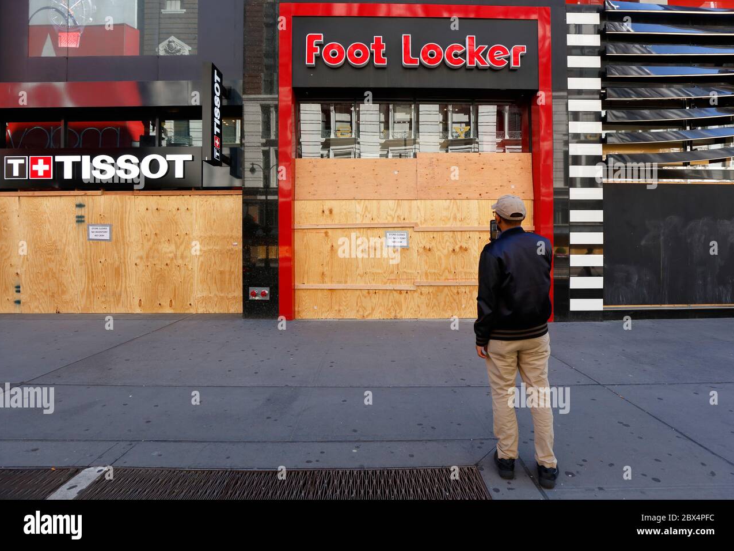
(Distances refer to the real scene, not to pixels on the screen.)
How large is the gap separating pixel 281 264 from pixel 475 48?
6103 mm

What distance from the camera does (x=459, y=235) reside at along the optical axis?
29.0ft

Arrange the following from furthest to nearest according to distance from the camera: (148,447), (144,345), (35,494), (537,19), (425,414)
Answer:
(537,19)
(144,345)
(425,414)
(148,447)
(35,494)

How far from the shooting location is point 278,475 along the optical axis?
307 cm

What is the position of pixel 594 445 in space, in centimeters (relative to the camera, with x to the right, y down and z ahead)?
(193, 145, 347)

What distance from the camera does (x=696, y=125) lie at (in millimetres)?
8918

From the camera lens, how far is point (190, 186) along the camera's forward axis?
9.50 m

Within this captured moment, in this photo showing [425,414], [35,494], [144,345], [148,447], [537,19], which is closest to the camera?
[35,494]

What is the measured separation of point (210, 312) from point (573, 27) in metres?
10.1

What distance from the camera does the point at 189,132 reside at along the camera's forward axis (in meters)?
9.89

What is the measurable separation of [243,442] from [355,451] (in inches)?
39.1

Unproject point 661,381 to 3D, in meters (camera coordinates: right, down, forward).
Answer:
(3.61, 1.30, 5.01)

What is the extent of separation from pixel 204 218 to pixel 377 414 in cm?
719

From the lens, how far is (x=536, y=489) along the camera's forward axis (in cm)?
288

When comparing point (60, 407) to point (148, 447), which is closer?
point (148, 447)

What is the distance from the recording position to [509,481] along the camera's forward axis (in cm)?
298

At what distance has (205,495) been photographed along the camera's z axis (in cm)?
283

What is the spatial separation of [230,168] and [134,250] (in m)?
2.93

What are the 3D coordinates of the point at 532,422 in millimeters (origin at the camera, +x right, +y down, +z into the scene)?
(1614, 1437, 3990)

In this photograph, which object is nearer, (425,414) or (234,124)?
(425,414)

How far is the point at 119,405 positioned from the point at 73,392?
82 centimetres

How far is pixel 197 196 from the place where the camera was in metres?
9.53

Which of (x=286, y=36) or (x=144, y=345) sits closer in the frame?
(x=144, y=345)
